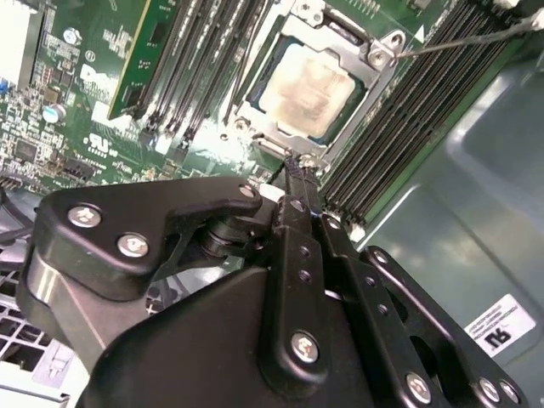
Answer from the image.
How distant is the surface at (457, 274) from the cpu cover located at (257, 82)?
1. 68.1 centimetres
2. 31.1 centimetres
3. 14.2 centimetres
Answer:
3
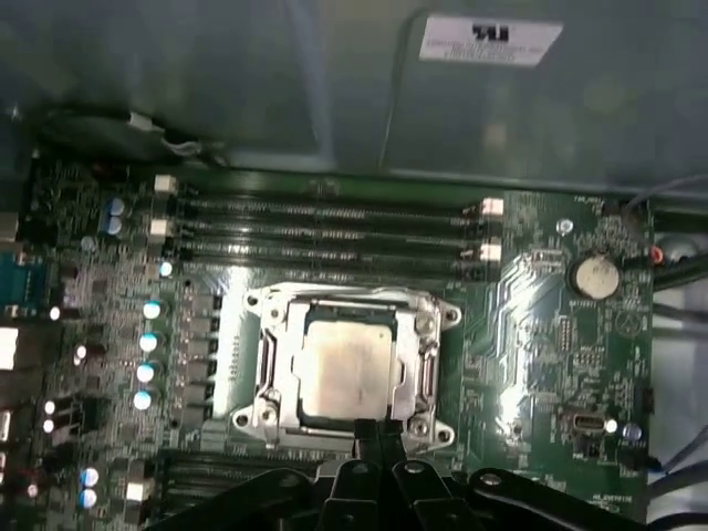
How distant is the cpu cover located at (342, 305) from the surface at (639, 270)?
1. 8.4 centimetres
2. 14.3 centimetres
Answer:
2
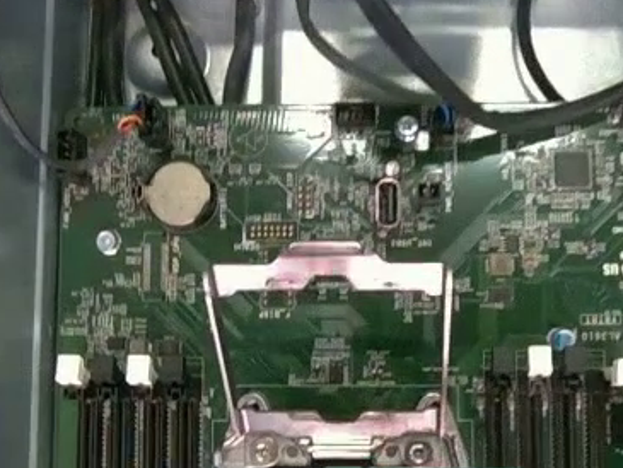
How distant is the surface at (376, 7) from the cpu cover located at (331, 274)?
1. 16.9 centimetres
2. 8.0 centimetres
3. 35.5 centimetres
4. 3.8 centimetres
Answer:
2
